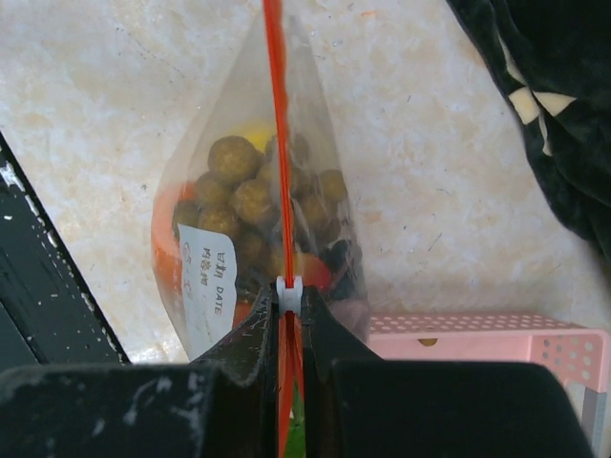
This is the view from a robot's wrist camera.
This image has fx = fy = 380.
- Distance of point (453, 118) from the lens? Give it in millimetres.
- 393 mm.
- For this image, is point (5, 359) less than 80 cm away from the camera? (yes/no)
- Yes.
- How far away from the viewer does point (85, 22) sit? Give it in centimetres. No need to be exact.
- 32 cm.
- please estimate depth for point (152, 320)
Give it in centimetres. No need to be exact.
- 36 cm.
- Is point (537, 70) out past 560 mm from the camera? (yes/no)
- No.
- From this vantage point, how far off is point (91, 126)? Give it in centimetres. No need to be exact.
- 33 cm.
